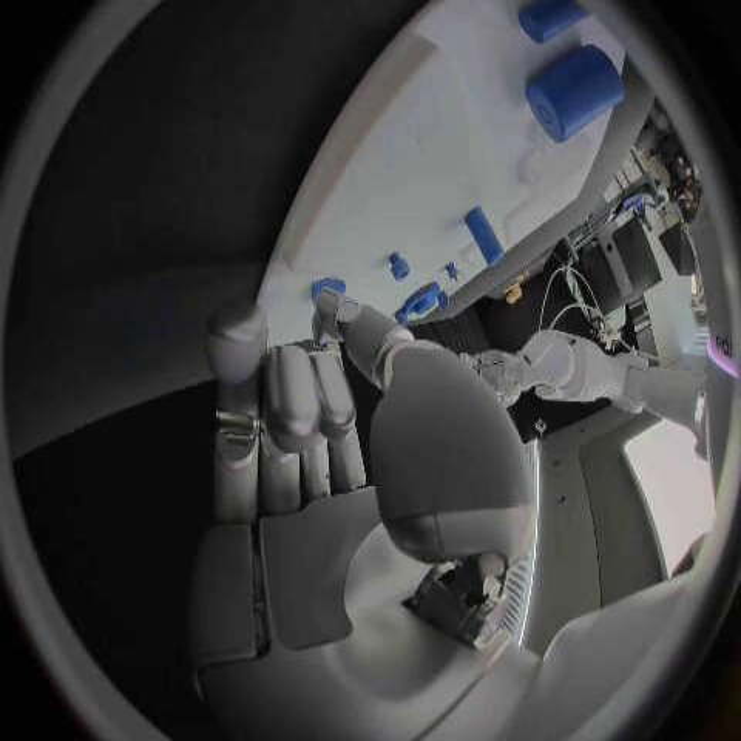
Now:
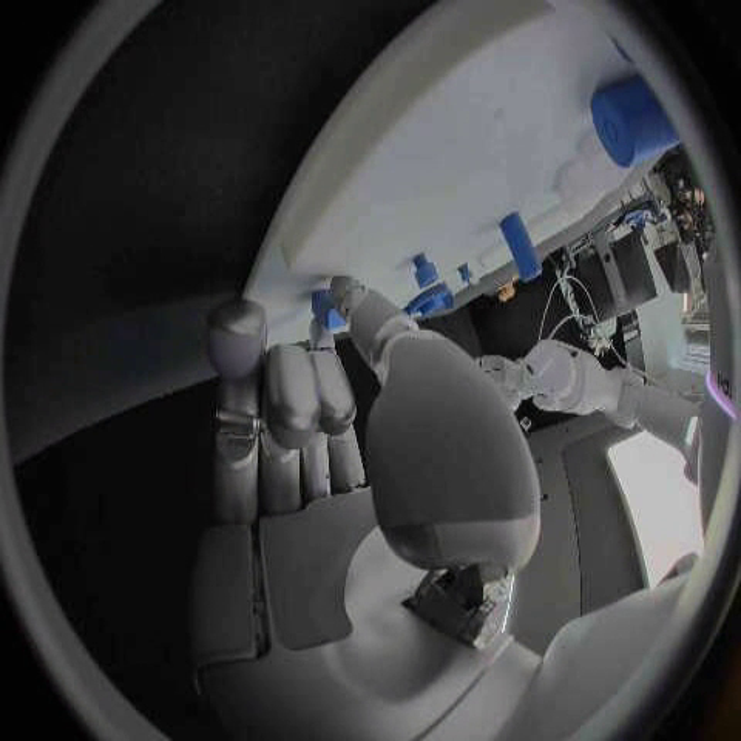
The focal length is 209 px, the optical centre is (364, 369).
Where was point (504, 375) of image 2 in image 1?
[503, 368]
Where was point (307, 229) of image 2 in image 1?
[302, 240]
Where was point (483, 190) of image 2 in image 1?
[435, 194]
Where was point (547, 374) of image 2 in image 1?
[545, 363]
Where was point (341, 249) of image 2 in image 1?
[328, 253]
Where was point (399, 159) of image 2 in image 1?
[355, 188]
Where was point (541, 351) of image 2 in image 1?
[538, 341]
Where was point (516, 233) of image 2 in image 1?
[480, 226]
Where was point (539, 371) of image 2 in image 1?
[536, 360]
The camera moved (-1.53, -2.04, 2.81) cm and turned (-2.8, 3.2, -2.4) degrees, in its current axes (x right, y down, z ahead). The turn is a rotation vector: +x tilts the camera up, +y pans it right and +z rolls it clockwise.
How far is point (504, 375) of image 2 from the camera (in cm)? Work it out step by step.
Same point in image 1: (503, 368)
Lens distortion: too large to triangulate
Estimated depth: about 38.9 cm
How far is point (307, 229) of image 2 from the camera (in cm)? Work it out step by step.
Same point in image 1: (302, 240)
Lens distortion: too large to triangulate
Estimated depth: about 6.2 cm
